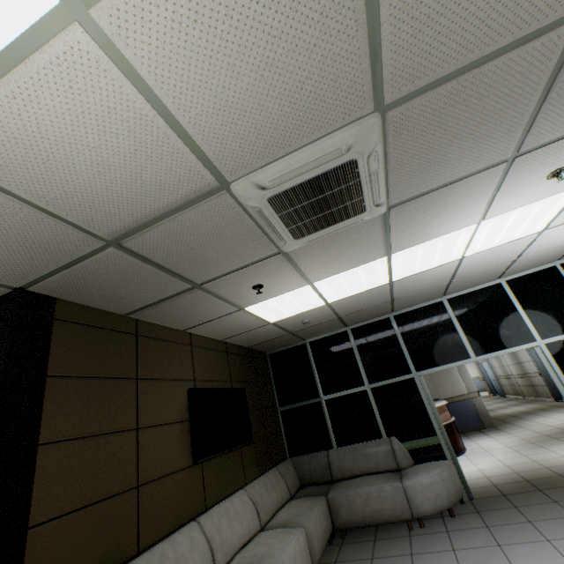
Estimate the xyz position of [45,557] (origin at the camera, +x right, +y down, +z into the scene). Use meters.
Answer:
(-1.61, 1.87, 1.91)

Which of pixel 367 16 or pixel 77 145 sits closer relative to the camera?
pixel 367 16

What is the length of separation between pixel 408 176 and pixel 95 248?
95.1 inches

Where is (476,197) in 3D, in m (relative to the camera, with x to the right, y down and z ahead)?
(1.82, -0.79, 2.64)

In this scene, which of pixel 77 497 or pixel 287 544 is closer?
pixel 77 497

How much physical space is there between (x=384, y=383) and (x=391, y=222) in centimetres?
401

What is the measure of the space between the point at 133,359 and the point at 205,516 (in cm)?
192

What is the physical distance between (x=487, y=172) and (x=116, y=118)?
2.67 m

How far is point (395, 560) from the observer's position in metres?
3.48

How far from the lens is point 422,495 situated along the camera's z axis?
4195mm

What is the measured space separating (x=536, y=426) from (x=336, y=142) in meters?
10.6

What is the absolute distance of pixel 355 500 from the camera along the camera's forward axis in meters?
4.43

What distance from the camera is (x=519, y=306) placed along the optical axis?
17.1 feet

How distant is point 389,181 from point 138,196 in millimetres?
1780

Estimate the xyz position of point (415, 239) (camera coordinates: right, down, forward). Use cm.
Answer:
(148, -47, 312)

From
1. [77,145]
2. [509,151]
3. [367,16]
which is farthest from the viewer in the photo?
[509,151]

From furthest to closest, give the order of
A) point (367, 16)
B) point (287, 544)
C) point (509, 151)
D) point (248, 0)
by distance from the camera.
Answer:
point (287, 544) > point (509, 151) > point (367, 16) > point (248, 0)

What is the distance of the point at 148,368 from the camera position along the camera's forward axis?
329 centimetres

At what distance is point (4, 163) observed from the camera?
1388 millimetres

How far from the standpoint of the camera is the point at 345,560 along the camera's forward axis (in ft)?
12.4

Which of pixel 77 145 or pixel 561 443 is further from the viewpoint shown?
pixel 561 443

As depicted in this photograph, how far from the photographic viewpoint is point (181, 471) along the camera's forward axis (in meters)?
3.21

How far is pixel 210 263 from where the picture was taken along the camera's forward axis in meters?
2.62
